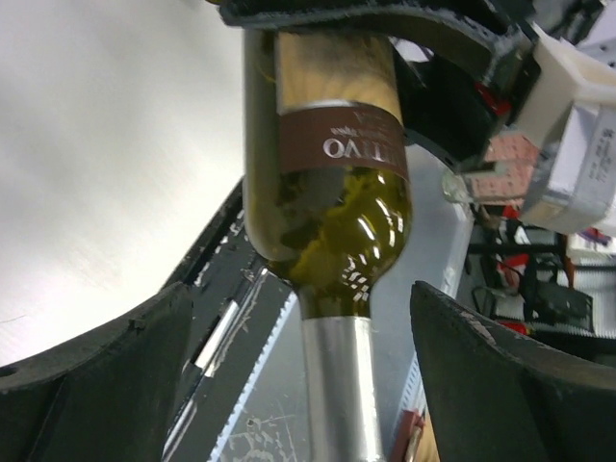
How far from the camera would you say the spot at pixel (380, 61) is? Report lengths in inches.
From the viewpoint of this photo, the spot at pixel (380, 61) is 6.9 in away.
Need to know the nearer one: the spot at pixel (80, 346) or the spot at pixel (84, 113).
In the depth comparison of the spot at pixel (80, 346) and the spot at pixel (84, 113), the closer one is the spot at pixel (80, 346).
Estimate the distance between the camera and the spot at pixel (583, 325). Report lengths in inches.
The depth at the spot at pixel (583, 325) is 149.6 in.
